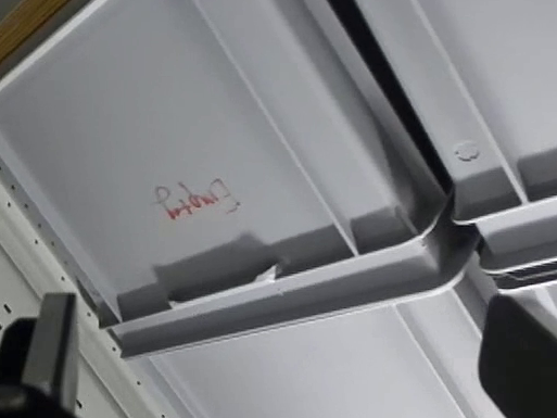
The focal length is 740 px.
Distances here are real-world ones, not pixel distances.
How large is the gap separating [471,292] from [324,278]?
10.5 centimetres

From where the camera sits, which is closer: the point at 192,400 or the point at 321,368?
the point at 321,368

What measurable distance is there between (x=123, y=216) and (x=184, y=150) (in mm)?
112

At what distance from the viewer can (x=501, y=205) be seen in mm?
511

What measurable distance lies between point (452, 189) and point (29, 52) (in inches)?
13.90

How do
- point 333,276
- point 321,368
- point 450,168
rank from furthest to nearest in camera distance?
1. point 321,368
2. point 333,276
3. point 450,168

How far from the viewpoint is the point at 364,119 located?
0.542m

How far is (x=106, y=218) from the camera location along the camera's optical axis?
2.237 feet

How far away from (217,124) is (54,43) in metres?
0.157

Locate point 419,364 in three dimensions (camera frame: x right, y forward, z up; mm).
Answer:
(106, 607, -121)

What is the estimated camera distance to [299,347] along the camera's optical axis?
65.6 cm

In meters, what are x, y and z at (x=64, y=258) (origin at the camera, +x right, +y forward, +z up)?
(-0.223, 0.751, -0.052)

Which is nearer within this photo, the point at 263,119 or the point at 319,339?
the point at 263,119

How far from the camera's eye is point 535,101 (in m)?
0.471

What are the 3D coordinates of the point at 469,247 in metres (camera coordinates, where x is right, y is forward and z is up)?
(0.131, 0.563, -0.027)

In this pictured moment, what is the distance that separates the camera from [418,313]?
580mm

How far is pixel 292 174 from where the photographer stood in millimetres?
562

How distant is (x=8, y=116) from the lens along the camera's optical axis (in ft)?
2.194

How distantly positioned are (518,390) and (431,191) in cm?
41.2

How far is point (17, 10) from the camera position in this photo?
0.598 meters

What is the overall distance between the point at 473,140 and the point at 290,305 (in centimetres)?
21.1

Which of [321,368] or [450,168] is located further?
[321,368]

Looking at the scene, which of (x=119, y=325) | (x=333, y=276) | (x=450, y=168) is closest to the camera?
(x=450, y=168)
